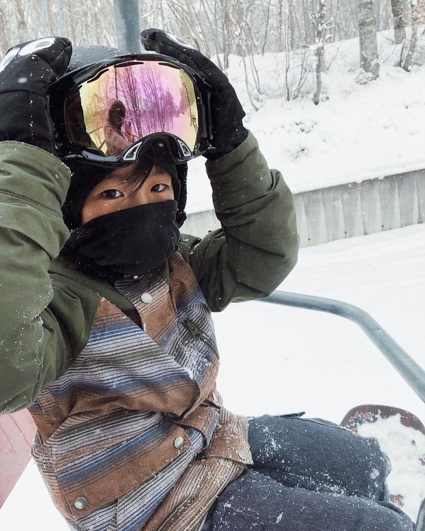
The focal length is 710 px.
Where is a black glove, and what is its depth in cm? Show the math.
Pixel: (215, 78)
Edge pixels: (160, 30), (242, 141)
Apparent size = √((242 - 160)² + (141 - 30)²) = 138 px
Physical size ≈ 17.5 cm
Depth = focal length · physical size / apparent size = 710 · 17.5 / 138 = 90.0 cm
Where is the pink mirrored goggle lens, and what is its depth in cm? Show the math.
Pixel: (133, 106)
Edge pixels: (66, 117), (196, 96)
Apparent size = √((196 - 66)² + (117 - 96)²) = 132 px
Physical size ≈ 15.3 cm
Depth = focal length · physical size / apparent size = 710 · 15.3 / 132 = 82.3 cm
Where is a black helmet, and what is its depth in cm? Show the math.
Pixel: (99, 172)
Edge pixels: (82, 47), (179, 225)
Apparent size = √((179 - 82)² + (225 - 47)²) = 203 px
Physical size ≈ 24.6 cm
Depth = focal length · physical size / apparent size = 710 · 24.6 / 203 = 86.0 cm
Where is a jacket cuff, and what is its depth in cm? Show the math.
Pixel: (239, 176)
Edge pixels: (215, 207), (259, 149)
Apparent size = √((259 - 215)² + (207 - 149)²) = 73 px
Physical size ≈ 9.5 cm
Depth = focal length · physical size / apparent size = 710 · 9.5 / 73 = 92.4 cm
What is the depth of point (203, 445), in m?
0.898
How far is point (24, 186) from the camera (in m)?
0.718
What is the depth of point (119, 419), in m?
0.848
